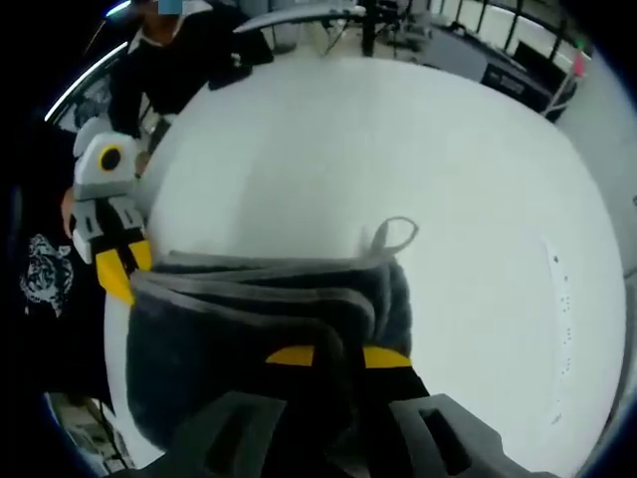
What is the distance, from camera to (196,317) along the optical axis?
0.434 feet

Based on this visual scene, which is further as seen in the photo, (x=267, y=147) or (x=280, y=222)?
(x=267, y=147)

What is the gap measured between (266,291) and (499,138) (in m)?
0.401

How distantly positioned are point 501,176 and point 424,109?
5.93 inches

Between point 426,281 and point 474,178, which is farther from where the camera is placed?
point 474,178

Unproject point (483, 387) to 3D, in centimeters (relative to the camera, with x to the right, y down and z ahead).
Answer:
(13.8, 12.8, 12.4)

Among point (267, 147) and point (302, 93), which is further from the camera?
point (302, 93)

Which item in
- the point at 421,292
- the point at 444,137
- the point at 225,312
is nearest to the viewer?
the point at 225,312

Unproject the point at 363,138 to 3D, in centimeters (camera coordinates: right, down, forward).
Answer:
(3.6, -12.5, 21.7)

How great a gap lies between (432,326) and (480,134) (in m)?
0.294

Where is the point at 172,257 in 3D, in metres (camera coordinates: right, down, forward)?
(-0.156, 0.009, 0.163)

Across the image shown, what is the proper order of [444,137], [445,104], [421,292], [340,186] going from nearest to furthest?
1. [421,292]
2. [340,186]
3. [444,137]
4. [445,104]

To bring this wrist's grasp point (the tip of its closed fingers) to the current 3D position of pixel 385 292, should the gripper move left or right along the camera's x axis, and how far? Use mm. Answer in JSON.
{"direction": "right", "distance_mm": 24}

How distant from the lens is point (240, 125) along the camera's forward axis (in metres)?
0.235

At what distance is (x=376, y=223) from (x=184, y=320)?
0.598 feet

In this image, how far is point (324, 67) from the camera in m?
0.302

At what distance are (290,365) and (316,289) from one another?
0.061 metres

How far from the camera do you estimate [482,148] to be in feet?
0.724

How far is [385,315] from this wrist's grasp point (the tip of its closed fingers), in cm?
2.8

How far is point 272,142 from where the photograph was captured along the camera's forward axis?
0.218 metres

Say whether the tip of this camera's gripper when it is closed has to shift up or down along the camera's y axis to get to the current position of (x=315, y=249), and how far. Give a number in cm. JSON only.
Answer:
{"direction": "up", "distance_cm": 5.5}

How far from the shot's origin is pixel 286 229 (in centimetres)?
17.8

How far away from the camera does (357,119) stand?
0.231 metres

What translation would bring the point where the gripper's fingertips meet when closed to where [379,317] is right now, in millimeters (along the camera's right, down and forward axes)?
(20, -10, 6)

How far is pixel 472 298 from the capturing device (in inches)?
6.08

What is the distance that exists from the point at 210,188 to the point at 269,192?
7.4cm

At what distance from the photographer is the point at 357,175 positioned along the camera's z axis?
0.197m
